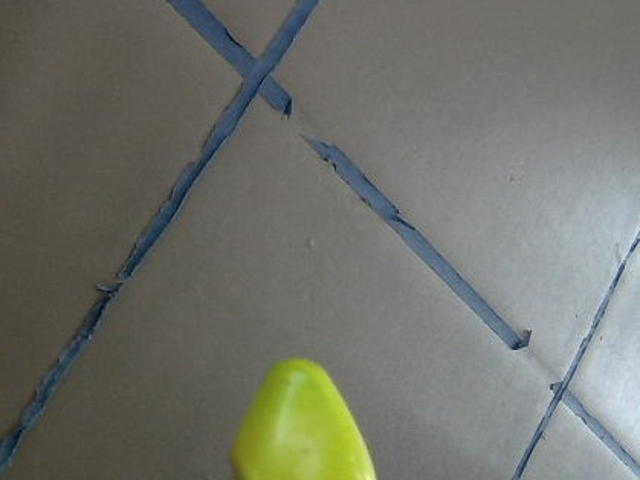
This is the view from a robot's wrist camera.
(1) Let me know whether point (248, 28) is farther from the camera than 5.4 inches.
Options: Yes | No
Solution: Yes
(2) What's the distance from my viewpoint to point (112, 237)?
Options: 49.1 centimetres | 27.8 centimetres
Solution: 27.8 centimetres
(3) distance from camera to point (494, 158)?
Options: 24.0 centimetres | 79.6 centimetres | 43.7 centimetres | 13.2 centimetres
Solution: 43.7 centimetres
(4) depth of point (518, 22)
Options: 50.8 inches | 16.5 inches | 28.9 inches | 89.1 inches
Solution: 16.5 inches
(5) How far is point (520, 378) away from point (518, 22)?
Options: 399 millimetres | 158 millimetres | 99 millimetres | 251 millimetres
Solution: 251 millimetres
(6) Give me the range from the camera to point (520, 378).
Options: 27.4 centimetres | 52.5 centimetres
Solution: 52.5 centimetres
